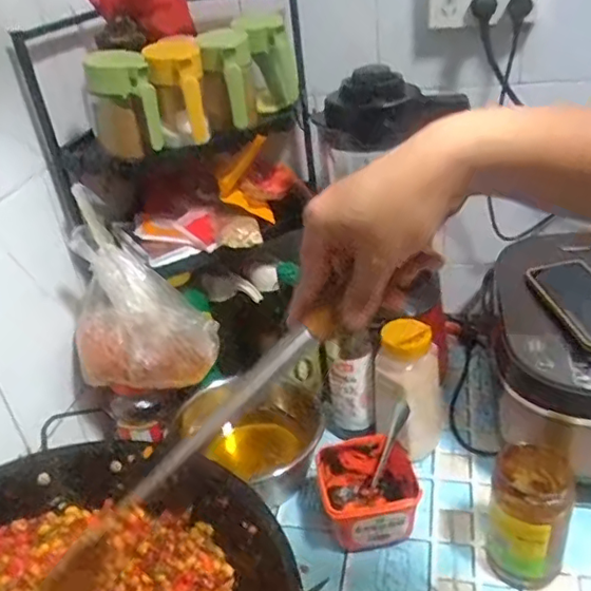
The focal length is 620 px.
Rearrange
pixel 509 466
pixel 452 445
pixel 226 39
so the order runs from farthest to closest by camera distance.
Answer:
pixel 452 445 → pixel 226 39 → pixel 509 466

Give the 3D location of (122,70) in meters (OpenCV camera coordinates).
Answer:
(-0.193, -0.252, 0.690)

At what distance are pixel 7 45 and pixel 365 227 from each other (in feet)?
1.842

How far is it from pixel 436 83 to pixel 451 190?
0.645 metres

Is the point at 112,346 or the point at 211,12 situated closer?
the point at 112,346

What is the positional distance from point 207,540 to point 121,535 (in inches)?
3.16

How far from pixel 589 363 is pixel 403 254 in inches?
18.34

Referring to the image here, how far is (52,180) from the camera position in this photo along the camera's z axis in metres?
0.771

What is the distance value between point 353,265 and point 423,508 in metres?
0.536

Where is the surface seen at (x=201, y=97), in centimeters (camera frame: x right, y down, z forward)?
(-11.4, -24.0, 74.9)

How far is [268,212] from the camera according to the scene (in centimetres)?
89.8

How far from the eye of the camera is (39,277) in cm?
77.1

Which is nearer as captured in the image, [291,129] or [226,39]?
[226,39]

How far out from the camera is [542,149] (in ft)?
0.943

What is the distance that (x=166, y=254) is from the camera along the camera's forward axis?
83.8 centimetres

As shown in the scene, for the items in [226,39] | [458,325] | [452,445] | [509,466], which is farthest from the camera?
[458,325]

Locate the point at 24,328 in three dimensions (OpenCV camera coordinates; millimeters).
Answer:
(-329, 40, 750)

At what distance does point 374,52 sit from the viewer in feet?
2.929

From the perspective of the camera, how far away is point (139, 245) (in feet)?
2.777

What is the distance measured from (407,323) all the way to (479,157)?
0.505 meters

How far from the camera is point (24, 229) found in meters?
0.740

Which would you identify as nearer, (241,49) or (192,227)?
(241,49)

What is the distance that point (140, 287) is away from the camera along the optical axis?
786mm
